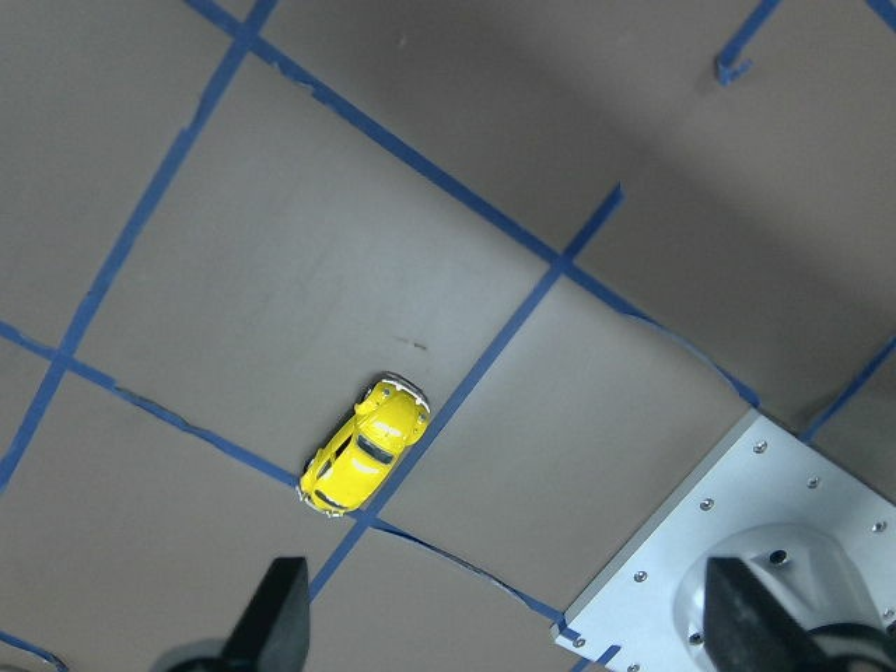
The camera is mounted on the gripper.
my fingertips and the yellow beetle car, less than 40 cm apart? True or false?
true

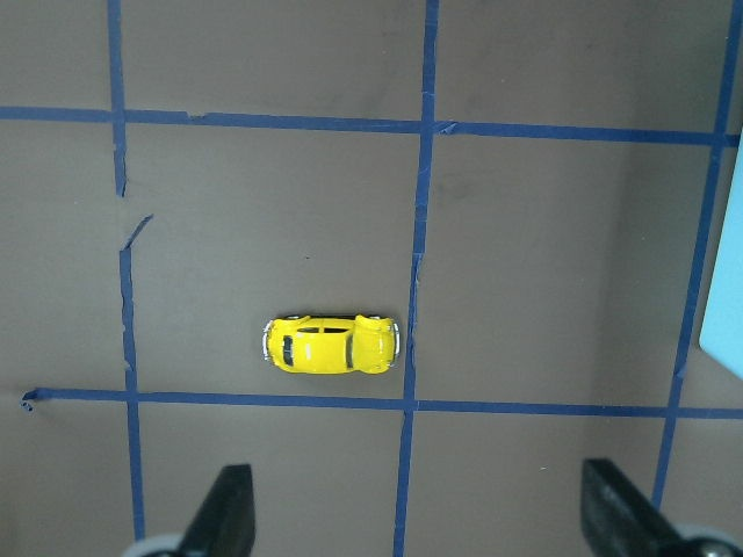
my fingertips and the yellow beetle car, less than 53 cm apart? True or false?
true

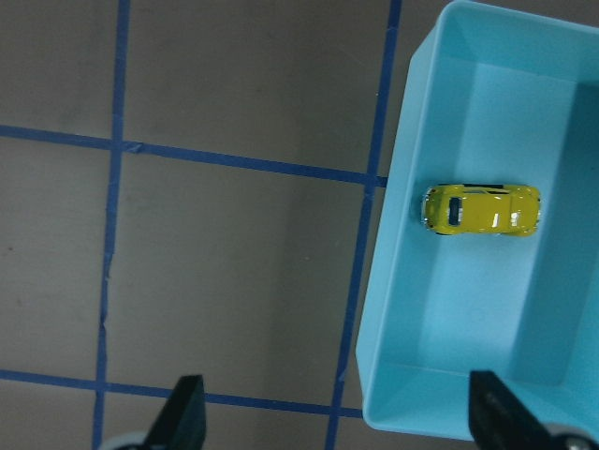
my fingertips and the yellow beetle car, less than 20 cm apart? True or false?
false

